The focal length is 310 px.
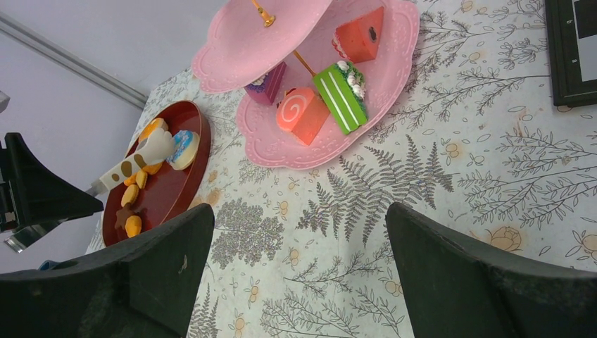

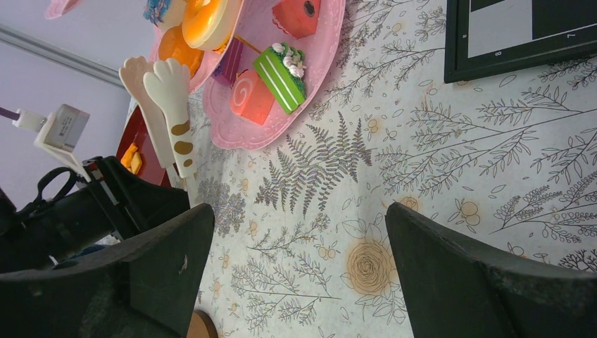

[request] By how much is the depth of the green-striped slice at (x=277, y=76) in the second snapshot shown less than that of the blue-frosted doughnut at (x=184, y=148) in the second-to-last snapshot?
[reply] 15.6 cm.
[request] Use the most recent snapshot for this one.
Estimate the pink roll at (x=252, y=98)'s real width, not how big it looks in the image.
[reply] 5.5 cm.
